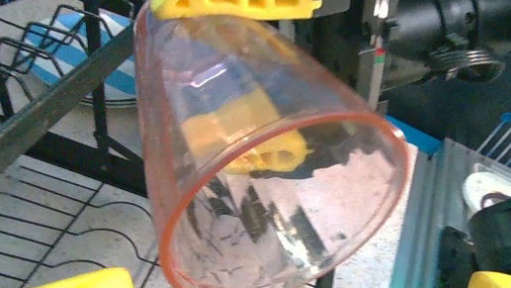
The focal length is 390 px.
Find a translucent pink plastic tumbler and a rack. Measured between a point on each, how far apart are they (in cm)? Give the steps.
Translucent pink plastic tumbler: pixel (275, 171), depth: about 13.5 cm
Rack: pixel (70, 173), depth: about 42.9 cm
Difference across the image: about 24.5 cm
Depth difference = 42.9 - 13.5 = 29.4 cm
Distance = sqrt(difference across the image^2 + depth difference^2) = sqrt(24.5^2 + 29.4^2) = 38.3 cm
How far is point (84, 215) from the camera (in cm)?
40.3
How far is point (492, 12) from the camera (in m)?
0.197
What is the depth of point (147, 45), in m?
0.146
